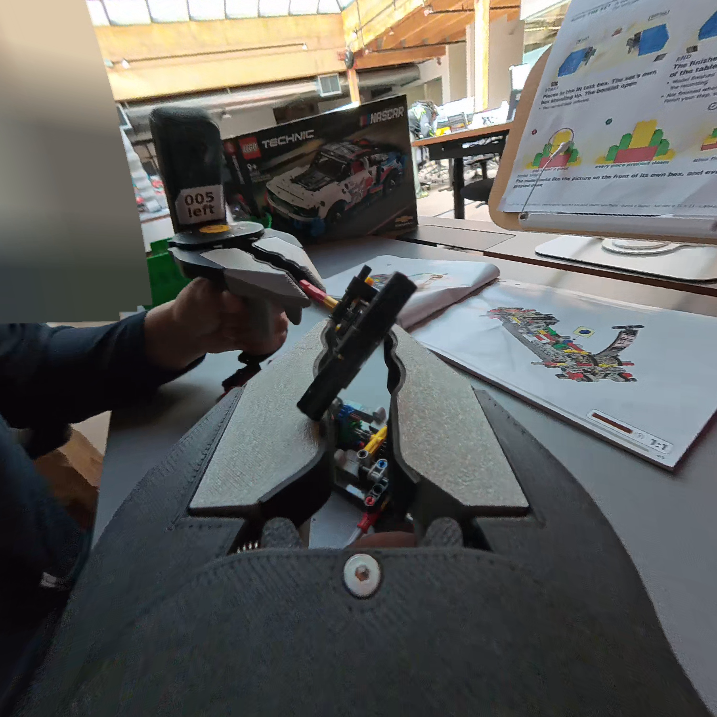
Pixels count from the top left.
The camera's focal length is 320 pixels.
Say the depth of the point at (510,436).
By my estimate, the point at (510,436) is 80 mm from the camera.
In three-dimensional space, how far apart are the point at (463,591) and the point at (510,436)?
Measured in 3D, the distance from the point at (463,591) to the point at (510,436) is 42 mm.
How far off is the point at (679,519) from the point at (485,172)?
Measured point to point, the point at (485,172) and the point at (679,519) are 4390 mm apart.
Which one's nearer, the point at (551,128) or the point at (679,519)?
Of the point at (679,519) and the point at (551,128), the one nearer the lens is the point at (679,519).
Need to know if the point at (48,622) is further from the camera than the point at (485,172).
No
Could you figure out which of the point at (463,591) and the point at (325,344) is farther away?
Between the point at (463,591) and the point at (325,344), the greater distance from the camera belongs to the point at (325,344).
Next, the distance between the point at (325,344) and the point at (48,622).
The straight-line distance between the point at (325,344) and the point at (48,622) is 295 mm.
